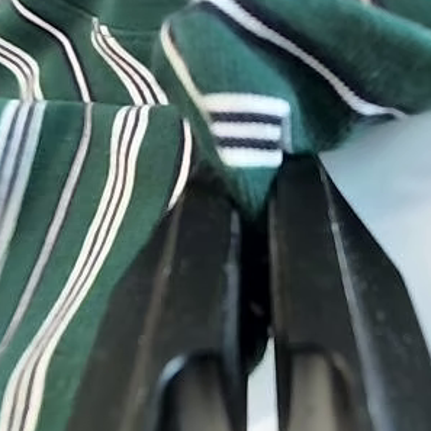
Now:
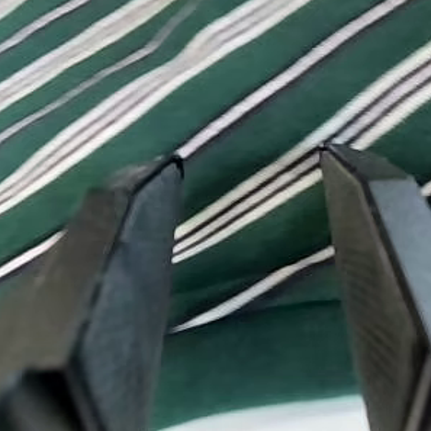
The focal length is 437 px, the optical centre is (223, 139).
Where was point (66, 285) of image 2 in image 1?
on the gripper
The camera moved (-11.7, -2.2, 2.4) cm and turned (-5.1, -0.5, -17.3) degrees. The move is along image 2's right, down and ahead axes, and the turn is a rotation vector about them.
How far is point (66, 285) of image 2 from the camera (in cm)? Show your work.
In image 1: it moves with the camera, so can't triangulate
Depth ≈ 6.0 cm
